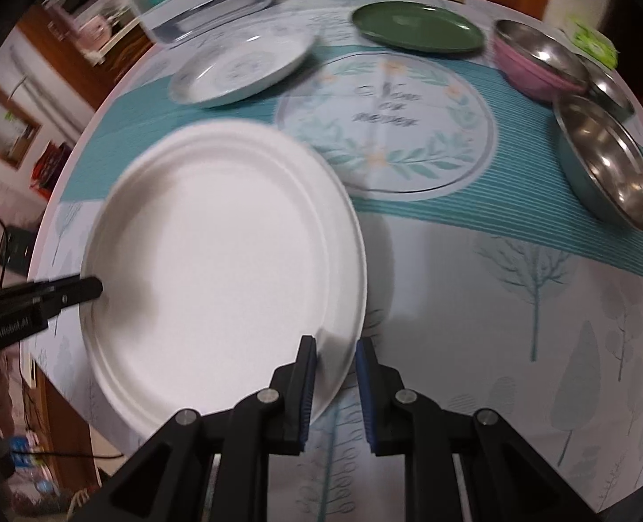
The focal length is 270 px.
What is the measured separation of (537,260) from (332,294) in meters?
0.15

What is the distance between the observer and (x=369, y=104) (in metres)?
0.21

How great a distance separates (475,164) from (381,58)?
0.541ft

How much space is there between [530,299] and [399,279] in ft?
0.32

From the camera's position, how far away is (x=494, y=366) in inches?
5.35

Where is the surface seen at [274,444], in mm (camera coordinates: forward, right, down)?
(62, -14, 51)

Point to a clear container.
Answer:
[205, 4]

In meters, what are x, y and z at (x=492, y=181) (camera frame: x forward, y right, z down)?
(0.170, 0.130, -0.062)

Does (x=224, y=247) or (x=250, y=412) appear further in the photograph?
(x=224, y=247)

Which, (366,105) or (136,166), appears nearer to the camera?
(136,166)

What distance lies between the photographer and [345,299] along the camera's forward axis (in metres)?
0.13

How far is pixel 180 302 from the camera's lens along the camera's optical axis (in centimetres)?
17.0

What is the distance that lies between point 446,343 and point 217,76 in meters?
0.36

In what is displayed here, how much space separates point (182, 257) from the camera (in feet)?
0.57

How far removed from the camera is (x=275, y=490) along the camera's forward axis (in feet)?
0.44

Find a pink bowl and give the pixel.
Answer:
(537, 66)

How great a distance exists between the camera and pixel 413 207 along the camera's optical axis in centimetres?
17.5

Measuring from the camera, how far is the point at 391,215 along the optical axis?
0.17 meters

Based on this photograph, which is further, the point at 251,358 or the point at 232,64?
the point at 232,64
